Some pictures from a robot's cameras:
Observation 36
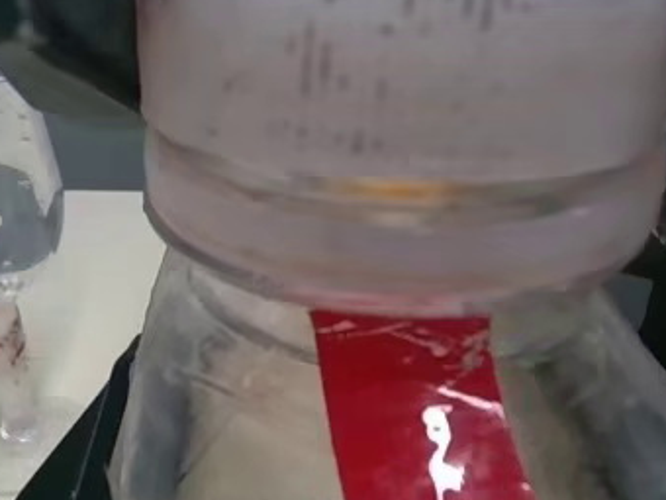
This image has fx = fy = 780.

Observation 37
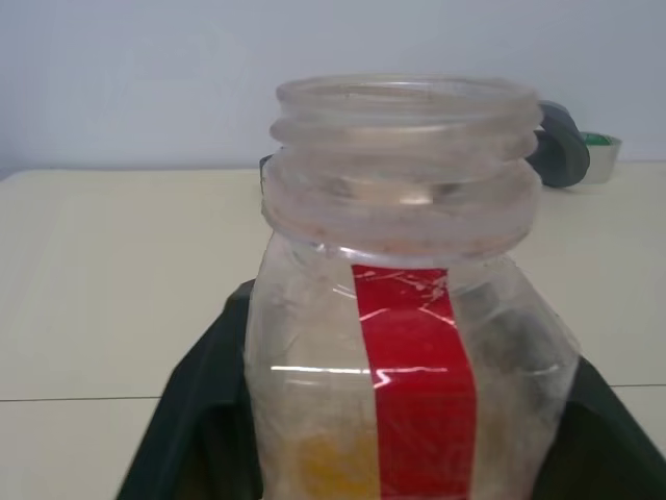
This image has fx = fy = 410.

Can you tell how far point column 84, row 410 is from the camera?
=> Depth: 20.1 cm.
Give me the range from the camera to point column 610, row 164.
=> It's 48.5 cm away.
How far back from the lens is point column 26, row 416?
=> Roughly 19.8 cm from the viewpoint.
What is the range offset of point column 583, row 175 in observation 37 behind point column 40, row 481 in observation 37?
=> It's 26.3 cm deeper.
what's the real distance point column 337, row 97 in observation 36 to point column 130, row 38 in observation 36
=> Approximately 1.8 cm.
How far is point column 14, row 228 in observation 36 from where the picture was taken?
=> The depth is 28.2 cm.
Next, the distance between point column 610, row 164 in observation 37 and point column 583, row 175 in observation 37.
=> Approximately 8.8 cm.
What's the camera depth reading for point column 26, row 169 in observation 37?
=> Its depth is about 51.2 cm.
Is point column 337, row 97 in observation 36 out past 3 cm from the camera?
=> Yes.
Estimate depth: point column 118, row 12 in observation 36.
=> About 6.1 cm.
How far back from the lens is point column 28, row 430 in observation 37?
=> It's 19.1 cm away.
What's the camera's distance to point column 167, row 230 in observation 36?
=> Its depth is about 6.3 cm.
